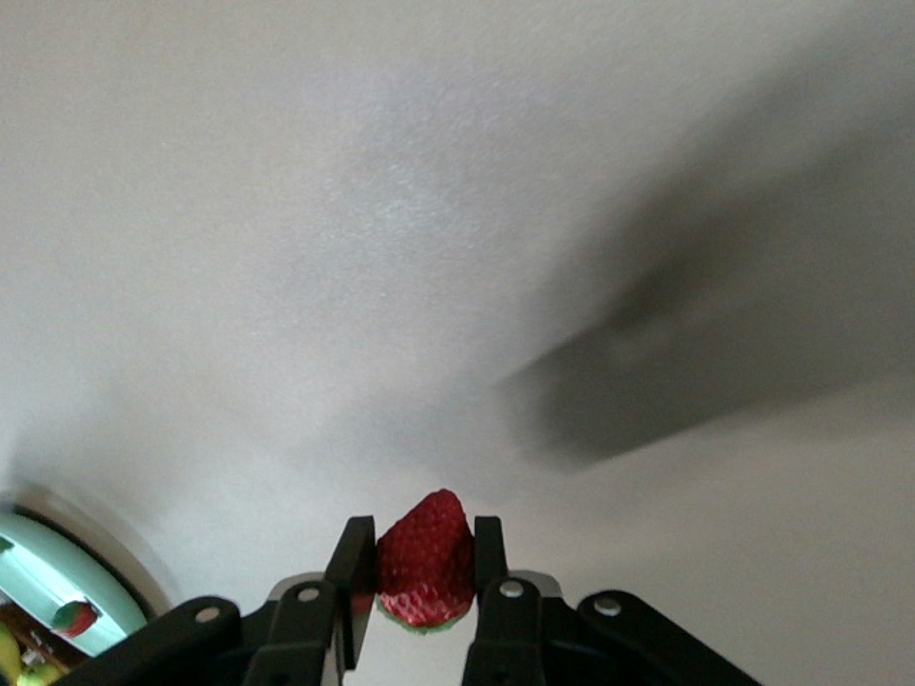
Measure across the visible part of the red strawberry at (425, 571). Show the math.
Real size ≈ 3.2 cm
Endpoints: (423, 500), (427, 628)
Size in pixels = √((427 - 423)² + (628 - 500)²) = 128 px
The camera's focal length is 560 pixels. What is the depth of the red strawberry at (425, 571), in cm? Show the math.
Distance = focal length × real size / size in pixels = 560 × 3.2 / 128 = 14.0 cm
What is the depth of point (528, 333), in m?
0.17
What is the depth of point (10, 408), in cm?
35.8
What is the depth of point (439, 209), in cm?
15.7
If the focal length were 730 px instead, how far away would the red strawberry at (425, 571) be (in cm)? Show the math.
Distance = focal length × real size / size in pixels = 730 × 3.2 / 128 = 18.2 cm
